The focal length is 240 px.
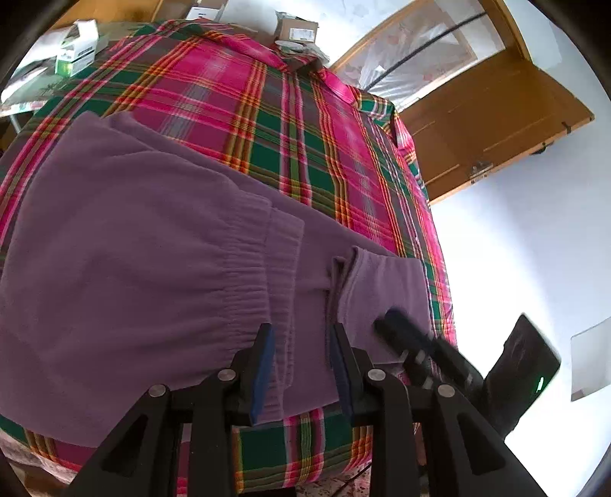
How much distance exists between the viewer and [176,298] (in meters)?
0.13

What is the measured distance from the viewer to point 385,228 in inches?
14.26

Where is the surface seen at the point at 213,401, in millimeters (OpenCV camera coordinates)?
(-31, 46, 67)

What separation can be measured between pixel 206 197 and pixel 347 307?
160 millimetres

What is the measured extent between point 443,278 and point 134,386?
577 millimetres

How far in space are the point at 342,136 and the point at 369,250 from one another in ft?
0.84

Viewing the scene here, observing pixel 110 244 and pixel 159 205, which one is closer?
pixel 110 244

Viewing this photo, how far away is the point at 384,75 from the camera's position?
1.39 m

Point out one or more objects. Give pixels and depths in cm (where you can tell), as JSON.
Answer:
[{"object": "ribbed elastic band", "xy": [270, 267]}, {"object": "purple fleece garment", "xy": [145, 244], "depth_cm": 12.4}, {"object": "plaid-covered table", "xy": [267, 114], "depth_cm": 28.3}, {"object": "wooden door", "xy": [492, 118]}, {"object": "white-green box", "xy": [76, 50]}]

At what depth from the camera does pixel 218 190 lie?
0.529 ft

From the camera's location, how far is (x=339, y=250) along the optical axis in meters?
0.24

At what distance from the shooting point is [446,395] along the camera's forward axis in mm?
66

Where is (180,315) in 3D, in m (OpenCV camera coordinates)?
(-0.074, 0.029, 0.127)

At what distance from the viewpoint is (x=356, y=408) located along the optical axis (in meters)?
0.07

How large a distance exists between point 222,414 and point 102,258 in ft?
0.39

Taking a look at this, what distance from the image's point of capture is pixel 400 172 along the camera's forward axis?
0.53 m

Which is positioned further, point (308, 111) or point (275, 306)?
point (308, 111)

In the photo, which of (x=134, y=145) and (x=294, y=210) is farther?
(x=294, y=210)
